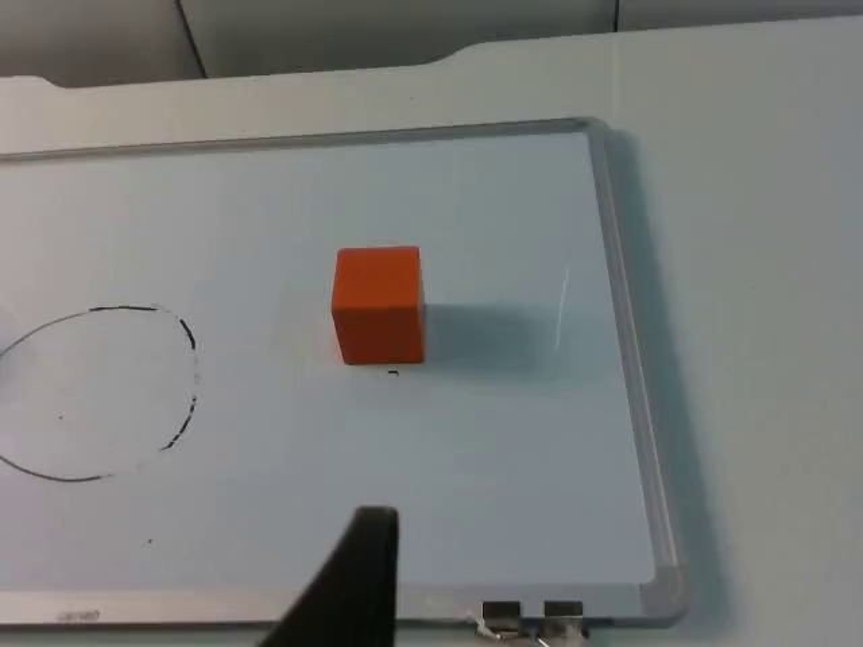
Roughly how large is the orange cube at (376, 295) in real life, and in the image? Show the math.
Physical size ≈ 6.8 cm
Edges: (376, 249), (378, 363)
Apparent size = √((378 - 376)² + (363 - 249)²) = 114 px
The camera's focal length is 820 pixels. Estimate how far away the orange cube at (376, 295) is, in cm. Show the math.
Depth = focal length · physical size / apparent size = 820 · 6.8 / 114 = 48.9 cm
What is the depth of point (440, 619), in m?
0.390
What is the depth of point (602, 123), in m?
0.628
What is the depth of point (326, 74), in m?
0.723
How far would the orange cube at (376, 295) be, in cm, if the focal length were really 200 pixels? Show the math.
Depth = focal length · physical size / apparent size = 200 · 6.8 / 114 = 11.9 cm
